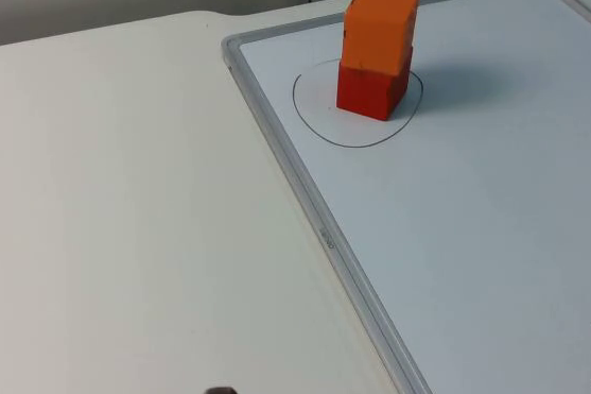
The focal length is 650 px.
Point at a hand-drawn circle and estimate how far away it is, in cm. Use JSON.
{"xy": [346, 129], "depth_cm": 59.0}
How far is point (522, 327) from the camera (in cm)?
44.9
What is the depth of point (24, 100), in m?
0.640
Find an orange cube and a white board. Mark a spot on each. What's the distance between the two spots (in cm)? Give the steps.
Orange cube: pixel (379, 21), depth: about 52.3 cm
White board: pixel (471, 218), depth: about 51.6 cm
Offset in the image plane: about 17.3 cm
Depth offset = 52.3 - 51.6 = 0.7 cm
Straight-line distance = sqrt(offset in the image plane^2 + depth offset^2) = sqrt(17.3^2 + 0.7^2) = 17.3 cm
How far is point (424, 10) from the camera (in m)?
0.721
